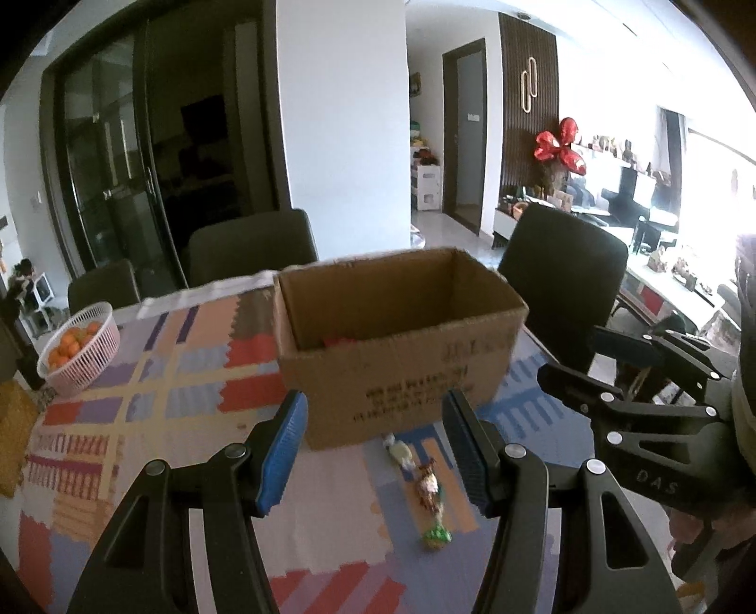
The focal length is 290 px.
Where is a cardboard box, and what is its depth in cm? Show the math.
Location: (402, 297)
Edges: (390, 254), (417, 426)
Size in the image = sqrt((417 - 390)**2 + (426 - 254)**2) = 174 px
Real size ~ 20.5 cm
Depth = focal length * real size / size in the image = 290 * 20.5 / 174 = 34.2 cm
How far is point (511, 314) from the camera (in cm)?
24.3
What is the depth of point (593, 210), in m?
2.445
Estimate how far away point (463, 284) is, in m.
0.365
